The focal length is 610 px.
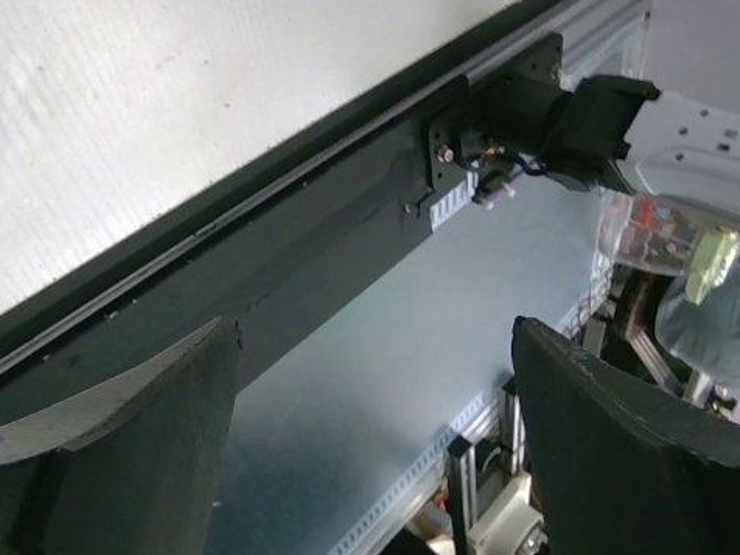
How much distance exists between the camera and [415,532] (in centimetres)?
99.1

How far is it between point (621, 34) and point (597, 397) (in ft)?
2.287

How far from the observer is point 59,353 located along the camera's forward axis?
34.2 centimetres

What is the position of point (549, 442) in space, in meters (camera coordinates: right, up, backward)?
(0.035, -0.032, -0.120)

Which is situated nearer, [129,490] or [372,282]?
[129,490]

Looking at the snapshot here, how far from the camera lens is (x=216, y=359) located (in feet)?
0.424

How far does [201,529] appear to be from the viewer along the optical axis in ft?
0.399

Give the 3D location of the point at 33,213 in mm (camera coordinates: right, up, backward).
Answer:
(-165, 31, -299)

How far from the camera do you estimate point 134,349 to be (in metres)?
0.377

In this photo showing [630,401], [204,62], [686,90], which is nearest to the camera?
[630,401]

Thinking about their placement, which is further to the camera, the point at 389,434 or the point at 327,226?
the point at 389,434

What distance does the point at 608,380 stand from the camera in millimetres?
99

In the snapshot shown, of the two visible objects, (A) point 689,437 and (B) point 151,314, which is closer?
(A) point 689,437

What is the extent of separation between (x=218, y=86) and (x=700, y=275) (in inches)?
28.91

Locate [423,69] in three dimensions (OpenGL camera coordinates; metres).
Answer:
(0.042, 0.162, -0.467)

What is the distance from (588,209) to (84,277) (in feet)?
2.213

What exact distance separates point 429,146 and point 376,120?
0.061 meters

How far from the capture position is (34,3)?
25.9cm

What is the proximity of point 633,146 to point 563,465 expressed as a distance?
37.5 cm

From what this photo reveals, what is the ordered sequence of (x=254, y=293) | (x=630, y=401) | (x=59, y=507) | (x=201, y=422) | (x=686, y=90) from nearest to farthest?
(x=59, y=507) < (x=630, y=401) < (x=201, y=422) < (x=254, y=293) < (x=686, y=90)

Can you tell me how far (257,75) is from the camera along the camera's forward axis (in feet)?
1.170

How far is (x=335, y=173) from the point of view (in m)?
0.437

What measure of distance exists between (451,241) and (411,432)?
257 millimetres
